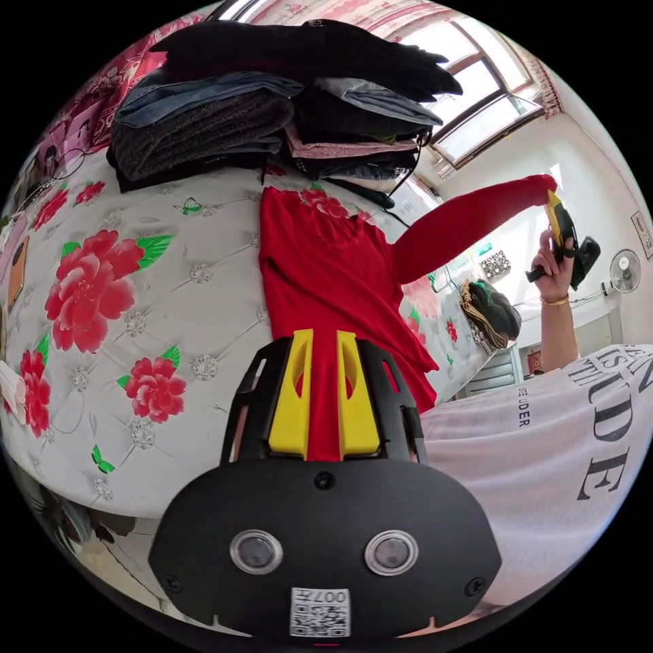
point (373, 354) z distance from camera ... 0.101 m
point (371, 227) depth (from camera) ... 0.500 m
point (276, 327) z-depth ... 0.277 m
